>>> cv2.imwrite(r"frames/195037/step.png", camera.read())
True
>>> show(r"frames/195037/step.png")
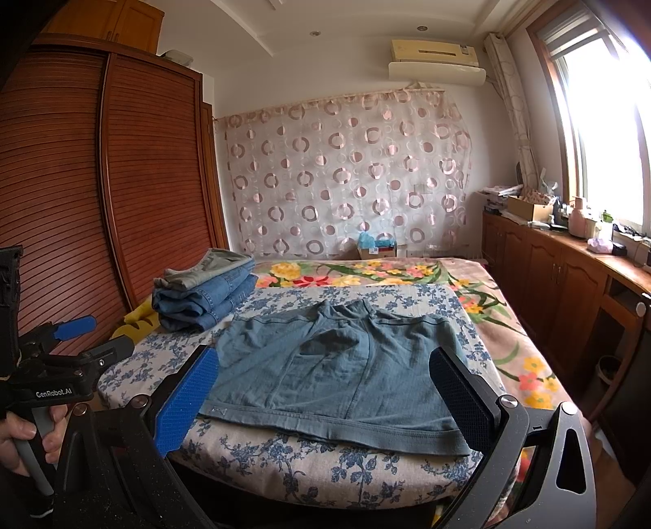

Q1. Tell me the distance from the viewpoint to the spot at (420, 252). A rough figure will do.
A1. 7 ft

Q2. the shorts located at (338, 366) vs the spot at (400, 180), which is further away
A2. the spot at (400, 180)

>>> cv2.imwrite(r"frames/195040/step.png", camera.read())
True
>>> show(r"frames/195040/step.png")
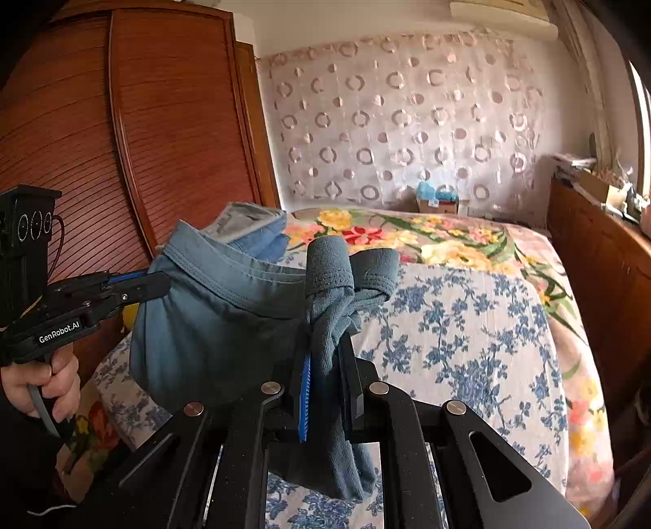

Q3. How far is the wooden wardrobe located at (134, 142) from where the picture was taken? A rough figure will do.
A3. 2 ft

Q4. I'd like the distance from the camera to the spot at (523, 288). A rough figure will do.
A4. 1 ft

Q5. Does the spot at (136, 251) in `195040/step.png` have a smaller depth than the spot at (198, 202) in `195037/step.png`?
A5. yes

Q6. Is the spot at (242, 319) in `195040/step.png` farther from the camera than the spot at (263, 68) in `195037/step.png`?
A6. no

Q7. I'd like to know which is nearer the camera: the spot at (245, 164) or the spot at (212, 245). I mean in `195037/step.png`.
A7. the spot at (212, 245)

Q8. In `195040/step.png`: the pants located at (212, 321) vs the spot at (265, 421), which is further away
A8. the pants located at (212, 321)

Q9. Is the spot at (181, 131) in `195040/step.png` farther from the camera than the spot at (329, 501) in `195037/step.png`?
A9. yes

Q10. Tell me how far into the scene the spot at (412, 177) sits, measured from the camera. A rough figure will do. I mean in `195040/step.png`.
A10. 6 ft

